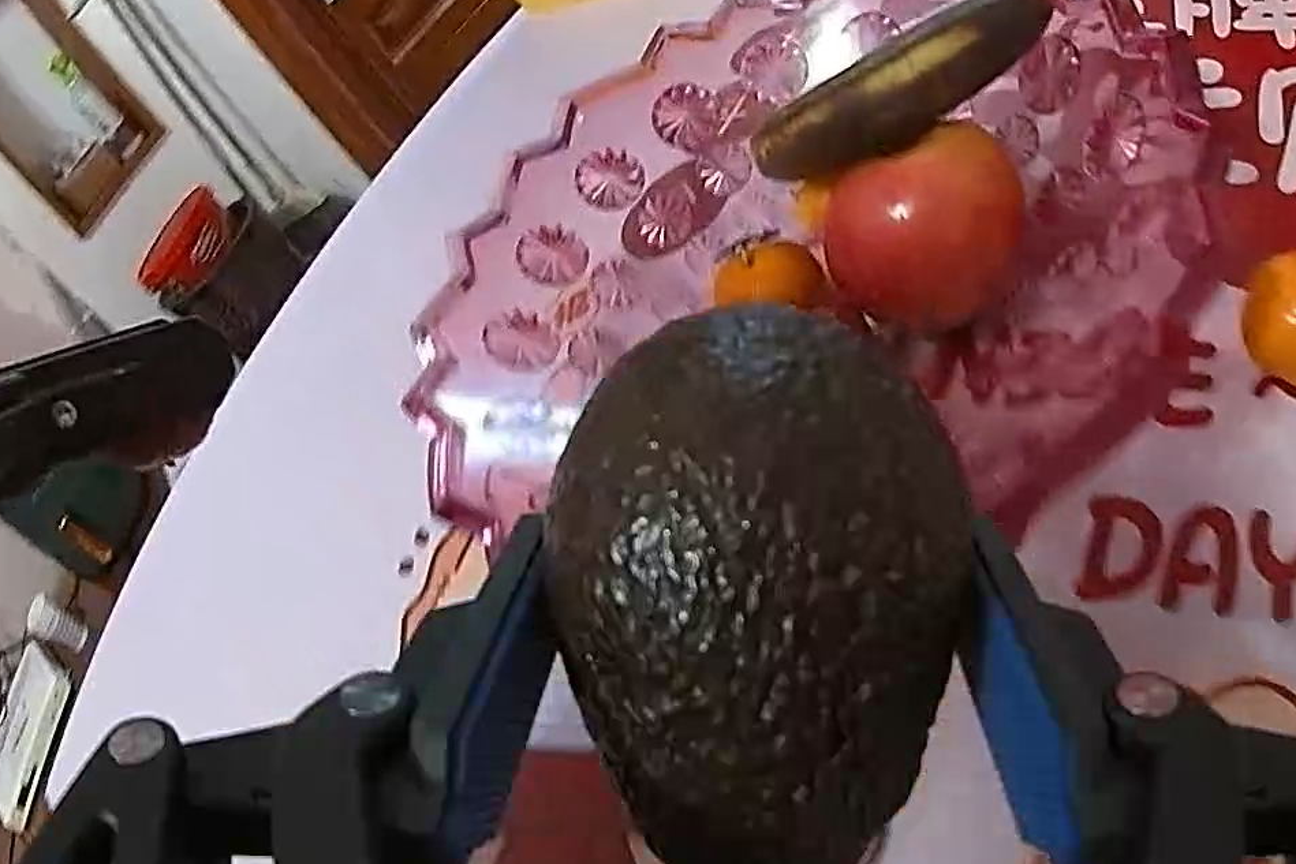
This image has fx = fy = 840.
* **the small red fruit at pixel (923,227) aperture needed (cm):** 6
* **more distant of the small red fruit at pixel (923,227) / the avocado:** small red fruit
